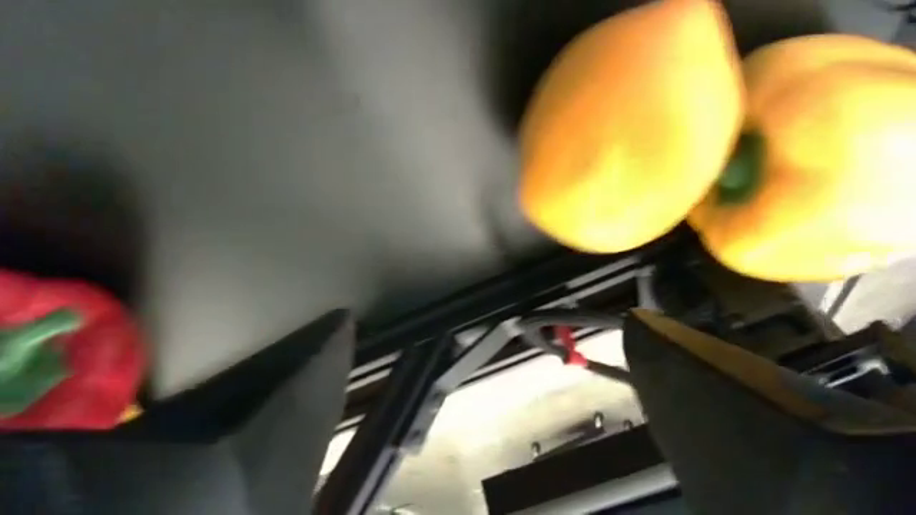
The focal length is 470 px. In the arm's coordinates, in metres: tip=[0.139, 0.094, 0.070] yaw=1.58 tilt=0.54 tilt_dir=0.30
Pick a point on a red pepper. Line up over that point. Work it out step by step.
Red pepper: at (72, 342)
Spot straight below the gripper: (447, 129)
Offset right in the image ≈ -0.138 m
Offset up in the image ≈ -0.047 m
Image right, in the arm's axes = (cos(yaw), sin(yaw)) = (cos(1.58), sin(1.58)) = (-0.009, 1.000)
Image up, in the arm's axes = (-sin(yaw), cos(yaw)) = (-1.000, -0.009)
Move = offset right × image right + offset up × image up = -0.138 × (-0.009, 1.000) + (-0.047) × (-1.000, -0.009) = (0.048, -0.138) m
New position = tip + move = (0.139, 0.094) + (0.048, -0.138) = (0.187, -0.044) m
Length of the move = √(0.048² + (-0.138)²) = 0.146 m
Lined up already (within 0.02 m)? 0.146 ≥ 0.02, so no
